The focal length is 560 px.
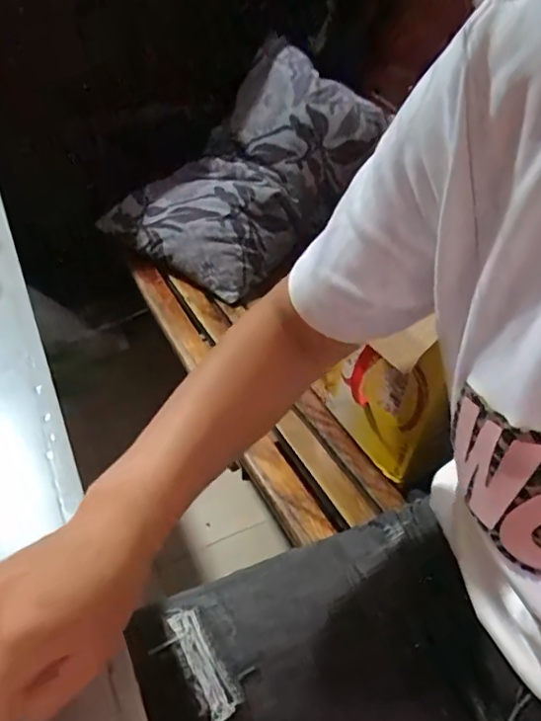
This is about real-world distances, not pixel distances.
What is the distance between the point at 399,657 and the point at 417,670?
1.4 cm

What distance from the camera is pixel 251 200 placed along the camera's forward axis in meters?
1.044

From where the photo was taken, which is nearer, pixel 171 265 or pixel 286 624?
pixel 286 624

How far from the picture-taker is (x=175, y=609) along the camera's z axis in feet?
1.442

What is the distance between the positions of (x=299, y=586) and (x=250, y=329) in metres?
0.212

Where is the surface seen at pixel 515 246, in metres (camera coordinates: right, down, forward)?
(0.106, -0.049, 0.245)

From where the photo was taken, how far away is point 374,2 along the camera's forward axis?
44.78 inches

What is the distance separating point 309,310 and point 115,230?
33.67 inches

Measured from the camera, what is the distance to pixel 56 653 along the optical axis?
0.244 metres

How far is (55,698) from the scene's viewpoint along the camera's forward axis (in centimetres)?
24.6

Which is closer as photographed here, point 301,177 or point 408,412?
point 408,412

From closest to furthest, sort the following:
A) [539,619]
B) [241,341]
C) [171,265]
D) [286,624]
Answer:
1. [539,619]
2. [241,341]
3. [286,624]
4. [171,265]

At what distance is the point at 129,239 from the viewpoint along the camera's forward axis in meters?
1.126

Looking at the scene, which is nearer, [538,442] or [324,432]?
[538,442]

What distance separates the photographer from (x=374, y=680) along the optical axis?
40.3 centimetres

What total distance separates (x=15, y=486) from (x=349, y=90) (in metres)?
0.898

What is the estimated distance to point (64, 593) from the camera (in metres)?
0.254

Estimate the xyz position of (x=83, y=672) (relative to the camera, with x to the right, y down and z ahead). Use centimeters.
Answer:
(-8.5, 14.2, 25.7)

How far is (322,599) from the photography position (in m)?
0.434

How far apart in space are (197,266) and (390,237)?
747 mm

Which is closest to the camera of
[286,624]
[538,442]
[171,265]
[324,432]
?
[538,442]

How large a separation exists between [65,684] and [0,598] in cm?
4.9

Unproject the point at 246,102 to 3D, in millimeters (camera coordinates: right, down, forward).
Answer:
(-48, -511, 1115)
